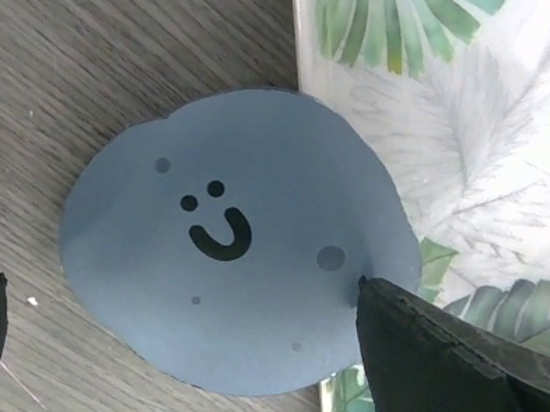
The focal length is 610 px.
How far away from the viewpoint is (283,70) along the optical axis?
160 millimetres

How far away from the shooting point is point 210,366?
154 millimetres

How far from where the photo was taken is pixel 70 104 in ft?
0.491

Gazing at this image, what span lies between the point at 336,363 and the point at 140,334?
51mm

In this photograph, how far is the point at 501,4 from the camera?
162 millimetres

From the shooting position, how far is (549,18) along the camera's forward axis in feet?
0.544

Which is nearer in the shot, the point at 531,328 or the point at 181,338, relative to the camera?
the point at 181,338

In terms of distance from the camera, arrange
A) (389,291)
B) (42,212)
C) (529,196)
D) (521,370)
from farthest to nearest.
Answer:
(529,196) > (42,212) > (389,291) > (521,370)

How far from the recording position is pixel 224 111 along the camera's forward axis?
14.4 cm

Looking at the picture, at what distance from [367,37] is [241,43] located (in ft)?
0.103

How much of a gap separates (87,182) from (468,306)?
11.8cm

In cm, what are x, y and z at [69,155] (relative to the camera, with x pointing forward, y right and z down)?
(15.4, -5.4, -1.3)

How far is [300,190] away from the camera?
5.74 inches

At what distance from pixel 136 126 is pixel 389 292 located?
71 mm

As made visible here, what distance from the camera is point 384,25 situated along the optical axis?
0.157m

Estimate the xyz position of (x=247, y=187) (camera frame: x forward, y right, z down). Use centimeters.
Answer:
(14.5, -0.7, -0.4)

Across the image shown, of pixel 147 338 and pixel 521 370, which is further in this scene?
pixel 147 338

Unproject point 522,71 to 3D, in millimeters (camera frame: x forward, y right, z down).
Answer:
(169, 64, -35)

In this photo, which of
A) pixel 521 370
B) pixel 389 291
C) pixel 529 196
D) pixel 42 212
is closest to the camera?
pixel 521 370

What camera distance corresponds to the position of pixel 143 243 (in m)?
0.146

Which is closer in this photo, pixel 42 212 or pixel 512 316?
pixel 42 212

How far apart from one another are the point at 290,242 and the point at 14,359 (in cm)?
9.0

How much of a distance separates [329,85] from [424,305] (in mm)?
62
